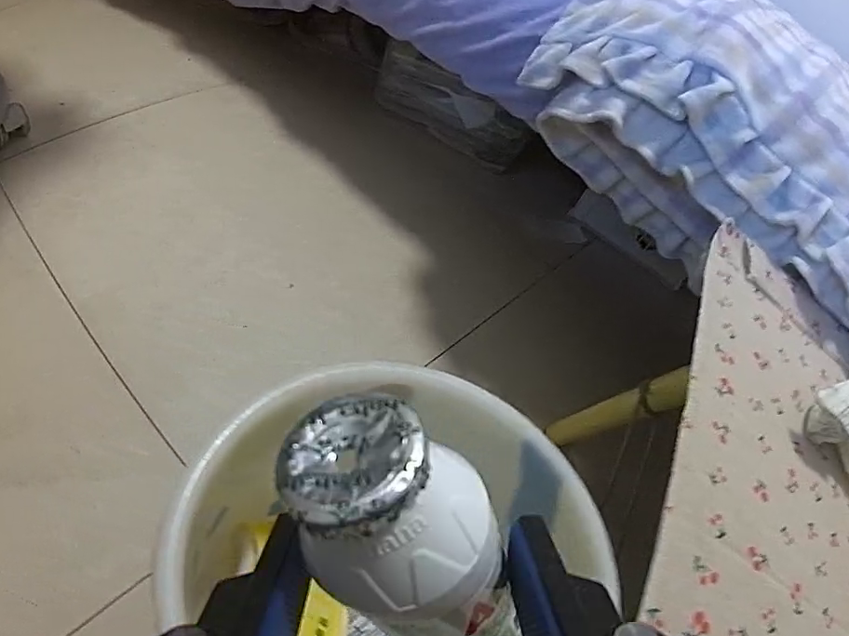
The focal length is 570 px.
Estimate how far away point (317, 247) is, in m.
0.688
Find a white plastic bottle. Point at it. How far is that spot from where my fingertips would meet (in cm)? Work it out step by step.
Where the fingertips would meet: at (408, 539), depth: about 13.1 cm
White plastic bottle: at (393, 510), depth: about 8.4 cm
Forward = object depth - fingertip depth = 8.4 - 13.1 = -4.7 cm
Right of the fingertips: about -0.2 cm
Down from the fingertips: about -1.7 cm
Distance = sqrt(forward^2 + right^2 + down^2) = sqrt((-4.7)^2 + (-0.2)^2 + (-1.7)^2) = 5.0 cm
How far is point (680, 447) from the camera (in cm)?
27.7
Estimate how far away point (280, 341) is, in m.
0.602
